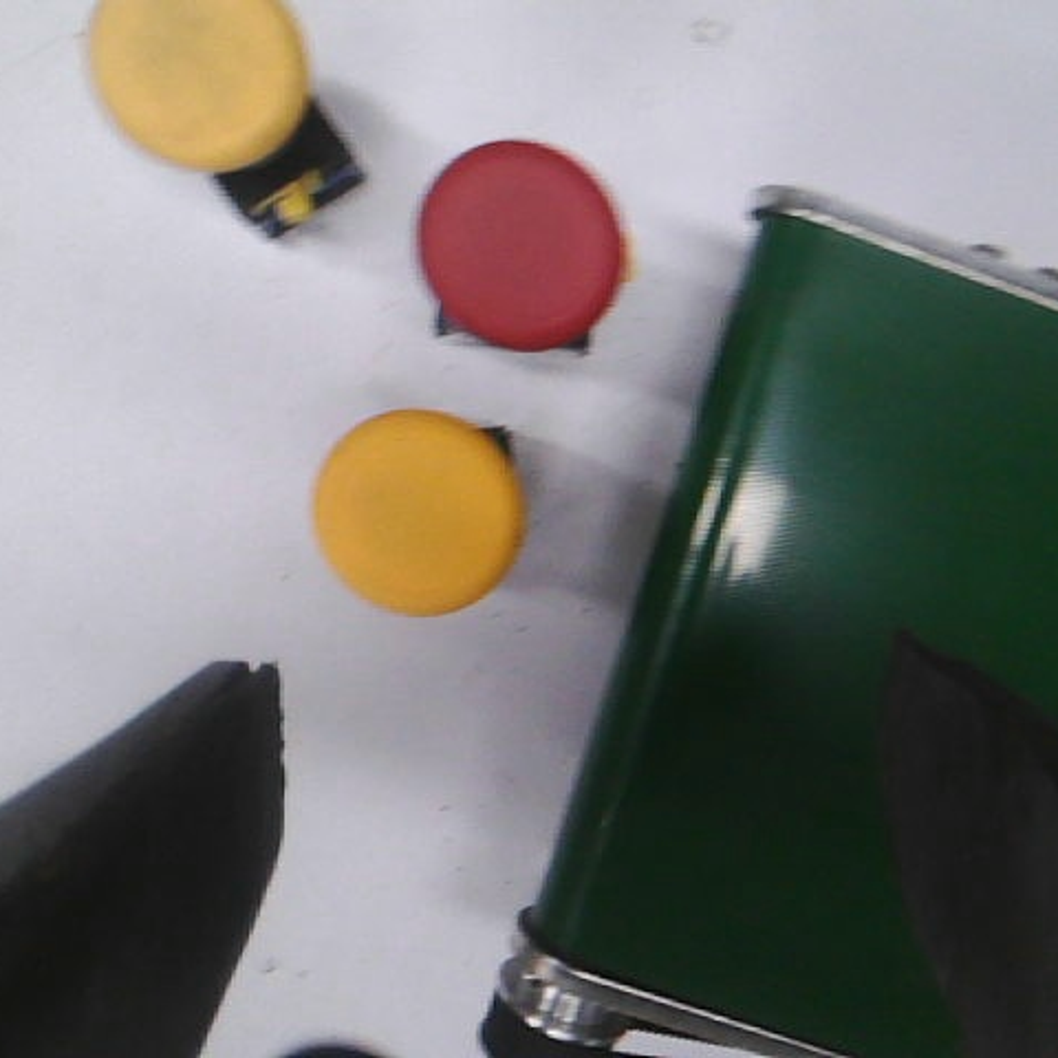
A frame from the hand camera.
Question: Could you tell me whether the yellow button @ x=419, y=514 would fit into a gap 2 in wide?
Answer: Yes

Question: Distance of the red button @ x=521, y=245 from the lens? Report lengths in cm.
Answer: 19.4 cm

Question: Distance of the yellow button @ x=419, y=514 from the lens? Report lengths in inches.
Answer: 7.7 in

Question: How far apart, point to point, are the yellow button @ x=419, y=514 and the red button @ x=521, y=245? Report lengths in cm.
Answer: 5.2 cm

